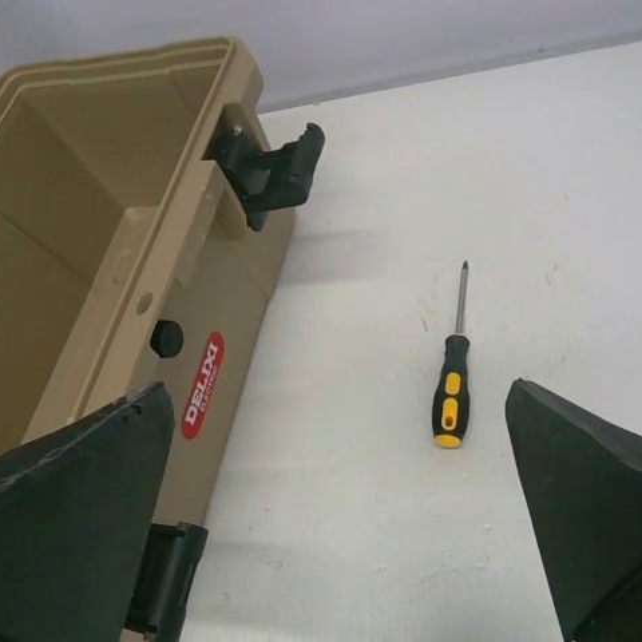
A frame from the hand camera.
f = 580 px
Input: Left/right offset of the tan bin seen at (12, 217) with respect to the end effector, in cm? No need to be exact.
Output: left: 27 cm
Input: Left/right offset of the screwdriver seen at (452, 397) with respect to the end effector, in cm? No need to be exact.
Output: right: 7 cm
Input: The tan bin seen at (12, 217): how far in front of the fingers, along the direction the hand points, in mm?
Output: 288 mm
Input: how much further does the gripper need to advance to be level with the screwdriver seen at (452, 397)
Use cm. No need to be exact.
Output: 13 cm
